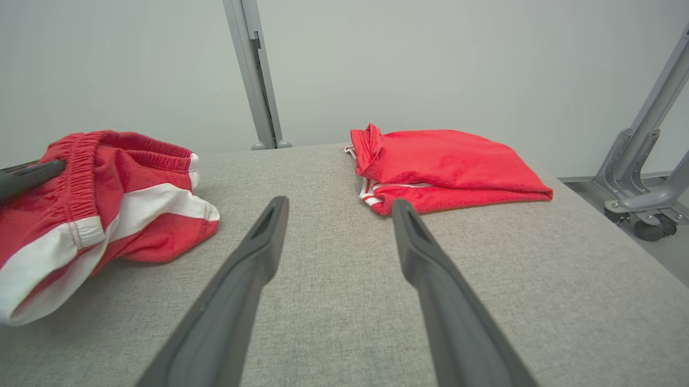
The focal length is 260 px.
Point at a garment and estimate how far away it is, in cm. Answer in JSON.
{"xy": [124, 182], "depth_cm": 19.8}
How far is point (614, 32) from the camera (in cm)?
57.5
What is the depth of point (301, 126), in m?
0.681
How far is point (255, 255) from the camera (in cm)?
7.7
